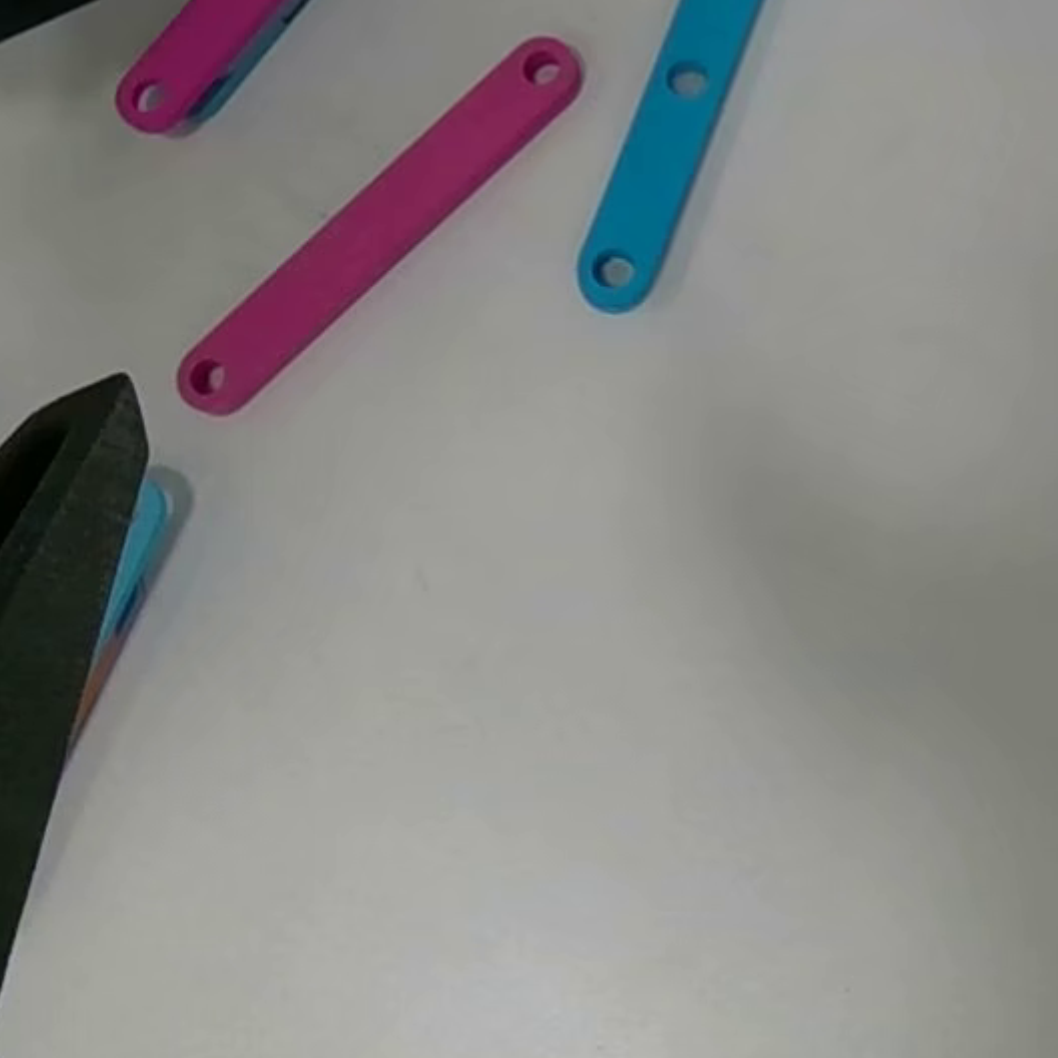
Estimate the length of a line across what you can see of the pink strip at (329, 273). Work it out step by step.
Actual size ~ 12.9 cm
Endpoints: (189, 403), (571, 50)
Size in pixels = sqrt((571 - 189)**2 + (403 - 50)**2) = 520 px
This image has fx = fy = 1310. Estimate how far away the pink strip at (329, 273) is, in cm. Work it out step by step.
Distance from the camera = focal length * actual size / size in pixels = 1310 * 12.9 / 520 = 32.5 cm
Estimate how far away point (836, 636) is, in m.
0.28
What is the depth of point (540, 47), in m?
0.32
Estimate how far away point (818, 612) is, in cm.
28.5
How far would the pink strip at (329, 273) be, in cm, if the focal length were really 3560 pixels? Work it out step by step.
Distance from the camera = focal length * actual size / size in pixels = 3560 * 12.9 / 520 = 88.3 cm
